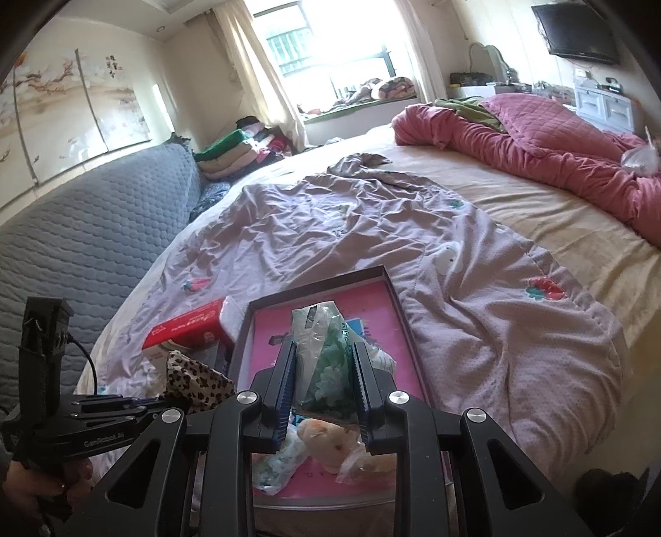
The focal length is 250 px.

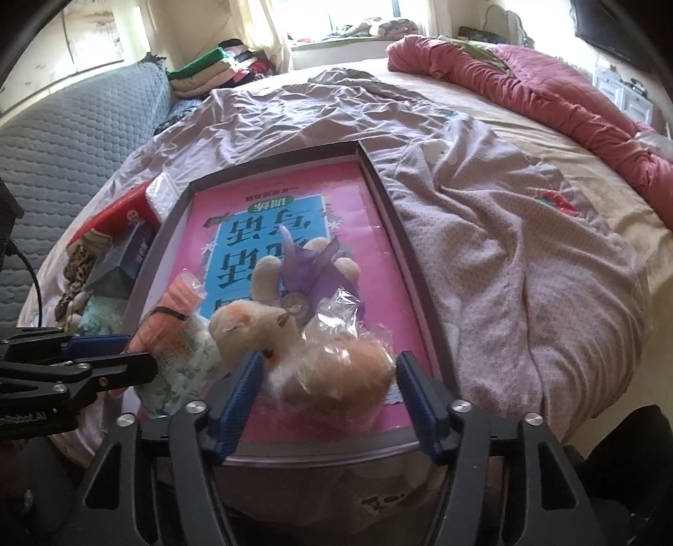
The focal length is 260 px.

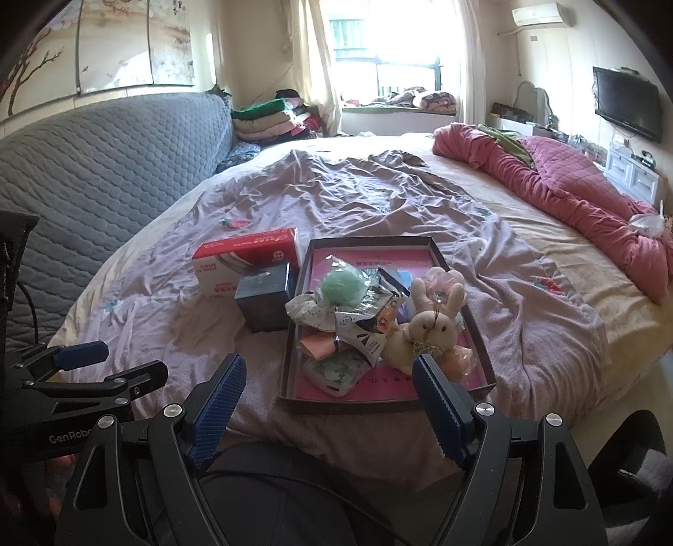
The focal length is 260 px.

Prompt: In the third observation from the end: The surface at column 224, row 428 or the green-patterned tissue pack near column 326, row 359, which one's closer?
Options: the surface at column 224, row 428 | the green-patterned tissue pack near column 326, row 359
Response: the surface at column 224, row 428

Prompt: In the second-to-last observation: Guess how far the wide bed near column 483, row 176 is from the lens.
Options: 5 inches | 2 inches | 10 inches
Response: 10 inches

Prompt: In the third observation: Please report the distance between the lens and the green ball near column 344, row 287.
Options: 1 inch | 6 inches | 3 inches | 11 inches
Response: 11 inches

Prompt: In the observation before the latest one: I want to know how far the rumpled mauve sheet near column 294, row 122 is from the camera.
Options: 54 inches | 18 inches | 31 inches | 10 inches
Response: 18 inches

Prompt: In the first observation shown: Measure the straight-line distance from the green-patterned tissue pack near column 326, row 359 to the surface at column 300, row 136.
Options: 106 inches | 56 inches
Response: 106 inches

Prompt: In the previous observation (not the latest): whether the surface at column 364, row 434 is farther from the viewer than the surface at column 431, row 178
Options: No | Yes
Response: No

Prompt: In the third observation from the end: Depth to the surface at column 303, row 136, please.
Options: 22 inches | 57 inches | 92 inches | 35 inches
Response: 92 inches

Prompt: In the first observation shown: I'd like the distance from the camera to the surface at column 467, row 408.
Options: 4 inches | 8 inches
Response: 8 inches

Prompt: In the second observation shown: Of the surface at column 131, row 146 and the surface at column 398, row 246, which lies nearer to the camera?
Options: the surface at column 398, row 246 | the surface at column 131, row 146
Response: the surface at column 398, row 246

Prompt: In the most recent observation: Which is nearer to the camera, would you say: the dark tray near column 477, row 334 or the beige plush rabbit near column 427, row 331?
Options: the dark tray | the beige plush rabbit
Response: the beige plush rabbit

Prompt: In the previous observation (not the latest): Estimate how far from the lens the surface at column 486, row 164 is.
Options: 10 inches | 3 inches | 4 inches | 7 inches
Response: 10 inches

